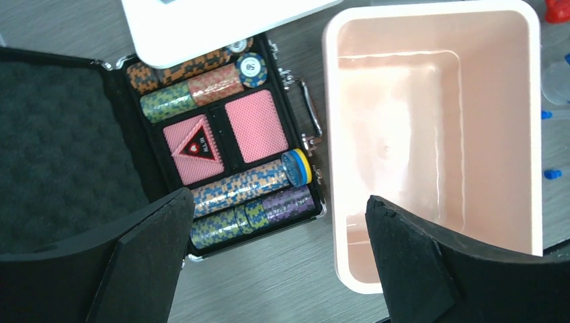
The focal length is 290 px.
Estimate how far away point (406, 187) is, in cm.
43.4
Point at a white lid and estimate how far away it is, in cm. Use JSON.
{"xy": [183, 28], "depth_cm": 38.2}
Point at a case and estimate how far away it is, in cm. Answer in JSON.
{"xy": [137, 132], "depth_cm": 39.2}
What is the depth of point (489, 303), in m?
0.061
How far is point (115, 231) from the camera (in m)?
0.088
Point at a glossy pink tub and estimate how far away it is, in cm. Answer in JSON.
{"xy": [432, 64], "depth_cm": 41.7}
